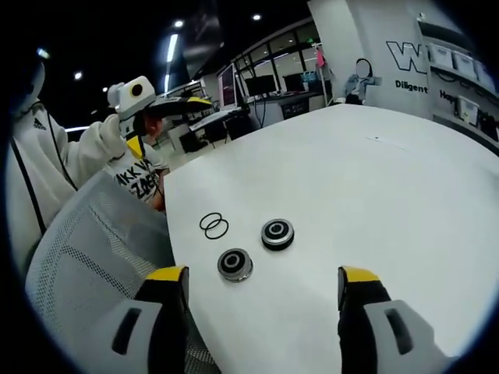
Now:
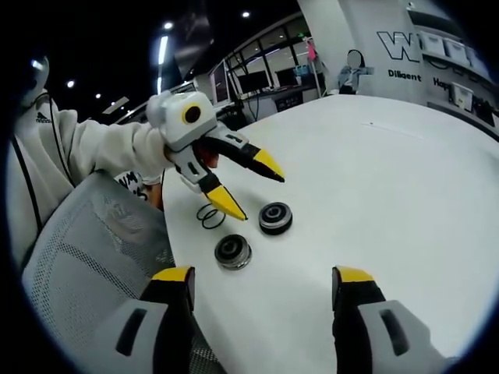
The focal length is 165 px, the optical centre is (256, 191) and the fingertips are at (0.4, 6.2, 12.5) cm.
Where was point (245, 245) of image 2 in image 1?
[247, 259]
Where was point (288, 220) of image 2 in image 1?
[290, 237]
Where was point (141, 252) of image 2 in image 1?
[142, 255]
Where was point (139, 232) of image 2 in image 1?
[141, 236]
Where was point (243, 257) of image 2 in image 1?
[245, 271]
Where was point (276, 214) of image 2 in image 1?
[279, 231]
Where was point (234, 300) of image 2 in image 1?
[235, 311]
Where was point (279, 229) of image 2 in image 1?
[281, 245]
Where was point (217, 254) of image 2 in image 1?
[219, 266]
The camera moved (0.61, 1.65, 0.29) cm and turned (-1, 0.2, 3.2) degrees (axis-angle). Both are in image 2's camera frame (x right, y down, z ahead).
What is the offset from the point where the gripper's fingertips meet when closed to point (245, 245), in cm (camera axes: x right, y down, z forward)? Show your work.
In image 1: (247, 259)
Lens distortion: too large to triangulate
Estimated depth ≈ 17.9 cm
Right of the camera ≈ -1.3 cm
Down from the camera ≈ 6.0 cm
From the fingertips = (right, down, depth) − fingertips = (-1.3, 6.0, 17.9) − (0.4, 6.2, 12.5) = (-1.7, -0.2, 5.4) cm
If I closed now, would that point be between the fingertips? no
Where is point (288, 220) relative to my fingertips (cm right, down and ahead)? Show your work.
In image 1: (290, 237)
Lens distortion: too large to triangulate
Estimated depth ≈ 19.2 cm
Right of the camera = (x − centre x) × depth / focal length = (288 − 256) × 19.2 / 165 = 3.7 cm
Down from the camera = (y − centre y) × depth / focal length = (220 − 191) × 19.2 / 165 = 3.4 cm
From the fingertips = (right, down, depth) − fingertips = (3.7, 3.4, 19.2) − (0.4, 6.2, 12.5) = (3.3, -2.8, 6.7) cm
If I closed now, would that point be between the fingertips? no
